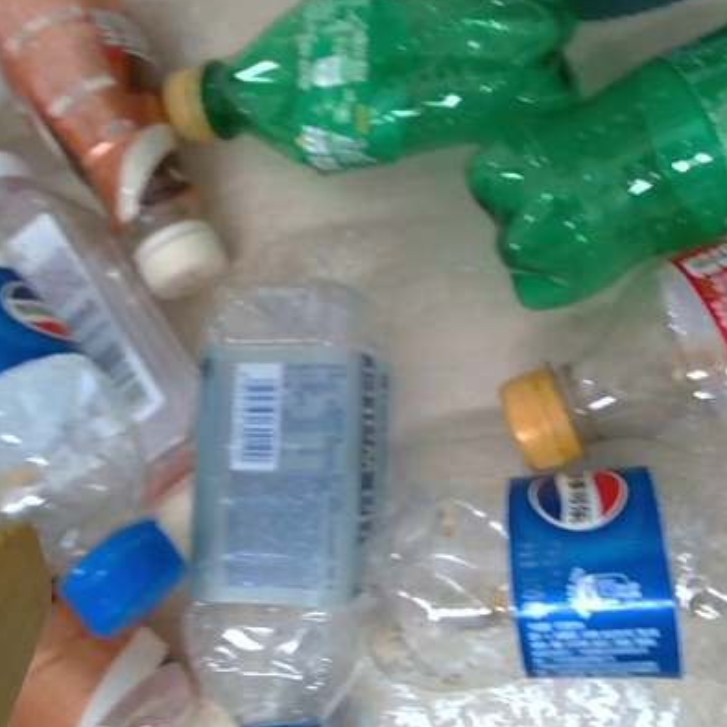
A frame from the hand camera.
Regardless of apparent size in the photo, which is smaller, the blue label at (593, 571) or the grey label at (277, 506)?
the blue label
The blue label at (593, 571) stays put; if you carried the grey label at (277, 506) there, would you move it right or left across the image?
right
